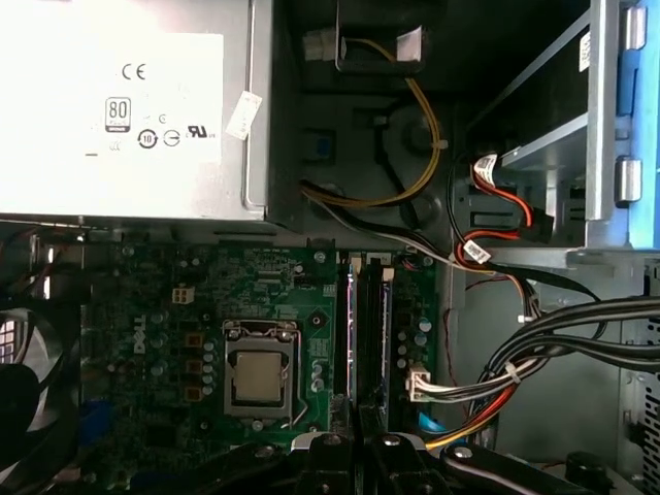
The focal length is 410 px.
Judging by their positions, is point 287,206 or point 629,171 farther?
point 287,206

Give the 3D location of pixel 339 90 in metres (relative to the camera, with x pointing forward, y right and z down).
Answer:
(0.280, 0.008, -0.112)

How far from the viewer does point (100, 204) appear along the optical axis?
5.39 inches

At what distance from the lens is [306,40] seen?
196 millimetres

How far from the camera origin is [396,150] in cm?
28.6

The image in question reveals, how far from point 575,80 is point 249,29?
0.394 feet

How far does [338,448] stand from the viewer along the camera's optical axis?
107mm

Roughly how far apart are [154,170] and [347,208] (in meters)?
0.156

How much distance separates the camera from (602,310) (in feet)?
0.646

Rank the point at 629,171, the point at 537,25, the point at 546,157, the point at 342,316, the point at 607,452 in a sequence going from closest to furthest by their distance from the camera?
1. the point at 629,171
2. the point at 537,25
3. the point at 546,157
4. the point at 342,316
5. the point at 607,452

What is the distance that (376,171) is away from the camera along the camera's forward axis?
0.939ft

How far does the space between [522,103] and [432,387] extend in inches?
6.39

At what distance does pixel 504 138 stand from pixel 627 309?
0.333 ft

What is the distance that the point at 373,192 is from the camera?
286 mm

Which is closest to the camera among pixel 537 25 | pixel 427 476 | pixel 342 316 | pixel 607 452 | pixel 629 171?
pixel 427 476

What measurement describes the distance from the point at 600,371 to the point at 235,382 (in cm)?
26.2

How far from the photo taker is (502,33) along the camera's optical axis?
0.173 meters

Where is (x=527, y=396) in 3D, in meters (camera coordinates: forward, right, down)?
(0.297, 0.146, 0.105)

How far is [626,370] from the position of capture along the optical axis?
11.46 inches

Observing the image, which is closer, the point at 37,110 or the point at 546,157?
the point at 37,110

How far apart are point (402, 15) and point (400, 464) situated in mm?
136

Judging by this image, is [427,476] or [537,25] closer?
[427,476]

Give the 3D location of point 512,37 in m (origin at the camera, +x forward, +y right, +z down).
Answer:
(0.177, 0.080, -0.094)
